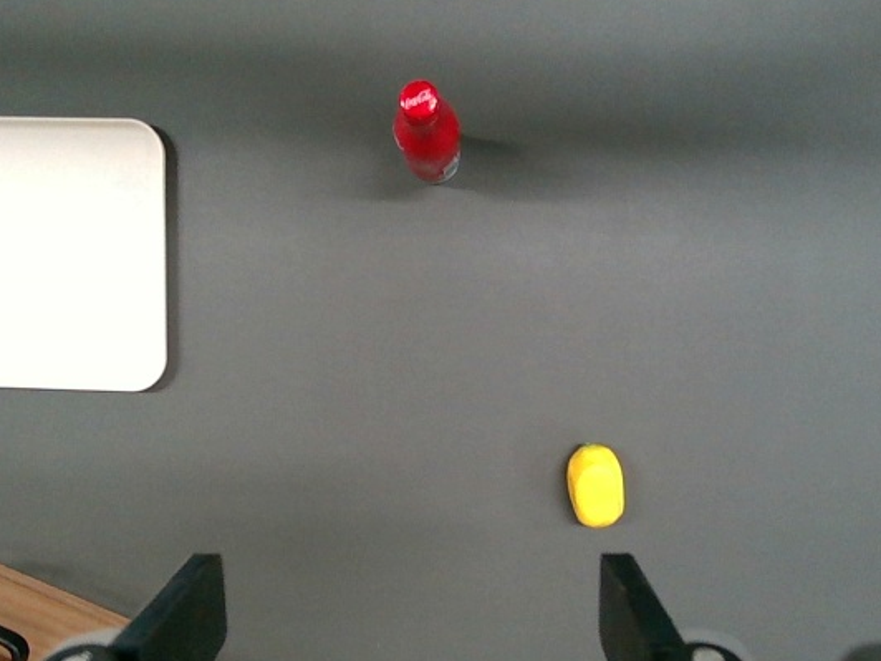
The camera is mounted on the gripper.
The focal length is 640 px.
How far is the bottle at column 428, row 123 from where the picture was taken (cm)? Estimated at 45.0 centimeters.
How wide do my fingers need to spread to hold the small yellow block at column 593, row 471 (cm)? Probably around 5.1 centimeters.
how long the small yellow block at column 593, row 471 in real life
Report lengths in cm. Probably 7.7 centimeters.
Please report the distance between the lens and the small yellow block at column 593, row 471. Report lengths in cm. Roughly 59.3 centimeters.
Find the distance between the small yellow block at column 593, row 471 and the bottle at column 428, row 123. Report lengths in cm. Straight line: 34.3 centimeters.
